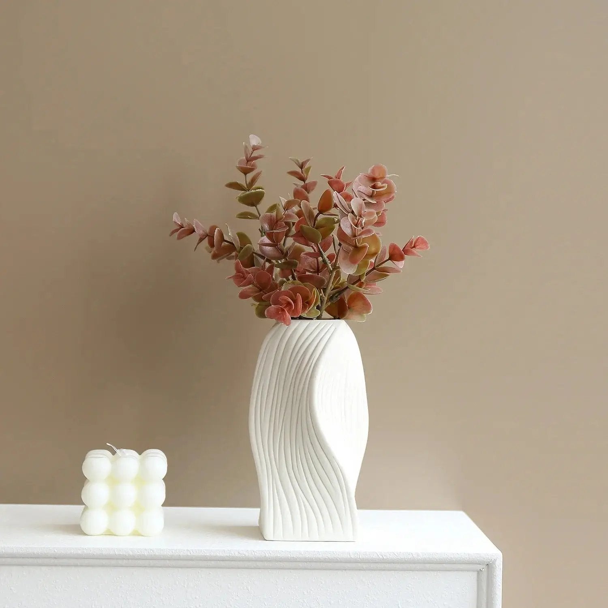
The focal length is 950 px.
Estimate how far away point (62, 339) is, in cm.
111.0
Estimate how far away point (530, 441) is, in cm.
110.4
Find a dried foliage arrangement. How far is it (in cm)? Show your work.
Pixel: (307, 242)
Opposite edges: (171, 233), (428, 248)
Size in the image = sqrt((428 - 171)^2 + (248 - 233)^2) = 257 px
Actual size ≈ 26.2 cm
Depth = focal length * actual size / size in the image = 950 * 26.2 / 257 = 96.8 cm
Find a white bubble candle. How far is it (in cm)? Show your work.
Pixel: (123, 493)
Opposite edges: (107, 533), (146, 450)
Size in the image = sqrt((146 - 107)^2 + (533 - 450)^2) = 92 px
Actual size ≈ 9.1 cm
Depth = focal length * actual size / size in the image = 950 * 9.1 / 92 = 94.0 cm
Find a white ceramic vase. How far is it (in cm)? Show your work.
Pixel: (309, 430)
Opposite edges: (307, 540), (311, 321)
Size in the image = sqrt((311 - 307)^2 + (540 - 321)^2) = 219 px
Actual size ≈ 21.7 cm
Depth = focal length * actual size / size in the image = 950 * 21.7 / 219 = 94.1 cm
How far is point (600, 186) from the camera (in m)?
1.109
